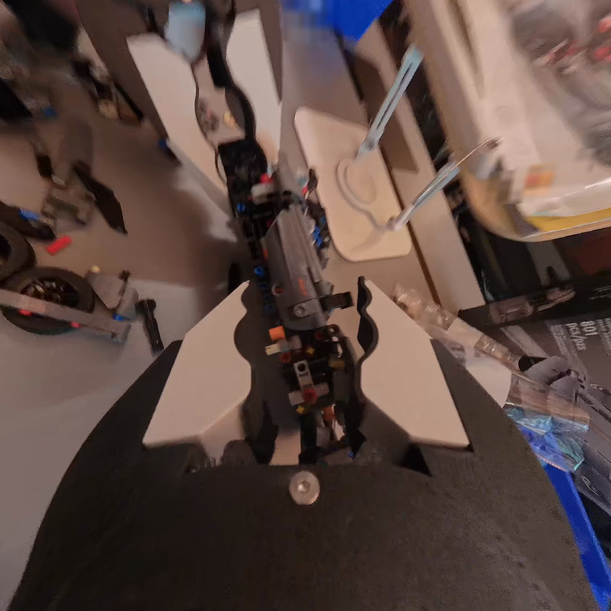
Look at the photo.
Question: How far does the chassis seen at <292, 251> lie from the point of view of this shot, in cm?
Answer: The camera is separated from the chassis seen at <292, 251> by 14.8 centimetres.

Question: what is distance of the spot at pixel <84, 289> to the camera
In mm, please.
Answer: The distance from the camera to the spot at pixel <84, 289> is 174 millimetres.

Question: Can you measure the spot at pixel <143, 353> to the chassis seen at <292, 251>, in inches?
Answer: The distance separating the spot at pixel <143, 353> and the chassis seen at <292, 251> is roughly 5.5 inches.

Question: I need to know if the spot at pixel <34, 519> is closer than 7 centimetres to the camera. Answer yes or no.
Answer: No

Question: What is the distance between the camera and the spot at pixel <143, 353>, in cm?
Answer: The spot at pixel <143, 353> lies at roughly 19.5 centimetres from the camera.

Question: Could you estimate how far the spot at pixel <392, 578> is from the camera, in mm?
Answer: Measured from the camera, the spot at pixel <392, 578> is 39 millimetres away.

